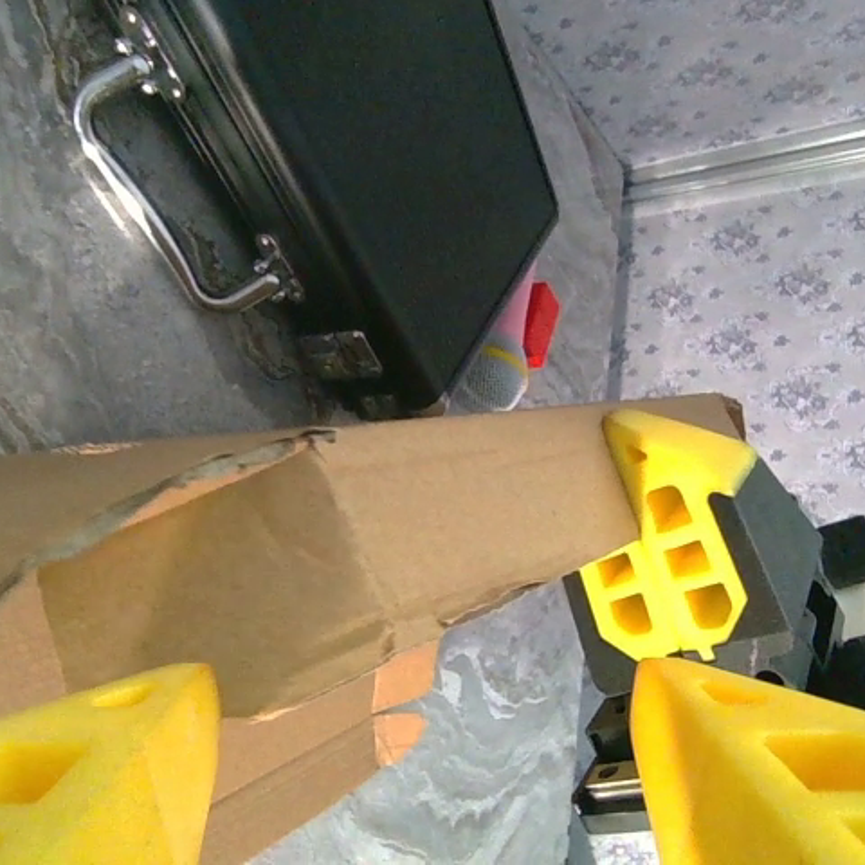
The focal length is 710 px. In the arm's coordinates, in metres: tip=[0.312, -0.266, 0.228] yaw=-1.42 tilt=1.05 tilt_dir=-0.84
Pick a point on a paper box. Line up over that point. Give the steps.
Paper box: pixel (301, 559)
Going straight down, the gripper lands at: (289, 669)
Error right in the picture ≈ 0.004 m
Error up in the picture ≈ 0.017 m
Picture right, in the arm's axes = (cos(yaw), sin(yaw)) = (cos(-1.42), sin(-1.42)) = (0.150, -0.989)
Picture up, in the arm's axes = (-sin(yaw), cos(yaw)) = (0.989, 0.150)
Move = error right × picture right + error up × picture up = 0.004 × (0.150, -0.989) + 0.017 × (0.989, 0.150) = (0.017, -0.001) m
Goal = tip + move = (0.312, -0.266) + (0.017, -0.001) = (0.329, -0.267) m
Length of the move = √(0.017² + (-0.001)²) = 0.017 m
Lined up before moving (within 0.02 m)? 0.017 < 0.02, so yes
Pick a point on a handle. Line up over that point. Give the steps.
Handle: pixel (125, 72)
Going straight down, the gripper lands at: (289, 669)
Error right in the picture ≈ 0.066 m, ignoring height (the point only appears left of the landing spot because of the viewpoint)
Error up in the picture ≈ 0.176 m
Picture right, in the arm's axes = (cos(yaw), sin(yaw)) = (cos(-1.42), sin(-1.42)) = (0.150, -0.989)
Picture up, in the arm's axes = (-sin(yaw), cos(yaw)) = (0.989, 0.150)
Move = error right × picture right + error up × picture up = 0.066 × (0.150, -0.989) + 0.176 × (0.989, 0.150) = (0.184, -0.039) m
Goal = tip + move = (0.312, -0.266) + (0.184, -0.039) = (0.496, -0.305) m
Length of the move = √(0.184² + (-0.039)²) = 0.188 m
Lined up before moving (within 0.02 m)? 0.188 ≥ 0.02, so no
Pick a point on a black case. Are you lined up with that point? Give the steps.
Black case: pixel (361, 127)
Going straight down, the gripper lands at: (289, 669)
Error right in the picture ≈ 0.152 m
Error up in the picture ≈ 0.178 m
Picture right, in the arm's axes = (cos(yaw), sin(yaw)) = (cos(-1.42), sin(-1.42)) = (0.150, -0.989)
Picture up, in the arm's axes = (-sin(yaw), cos(yaw)) = (0.989, 0.150)
Move = error right × picture right + error up × picture up = 0.152 × (0.150, -0.989) + 0.178 × (0.989, 0.150) = (0.199, -0.124) m
Goal = tip + move = (0.312, -0.266) + (0.199, -0.124) = (0.511, -0.390) m
Length of the move = √(0.199² + (-0.124)²) = 0.234 m
Lined up (within 0.02 m)? 0.234 ≥ 0.02, so no
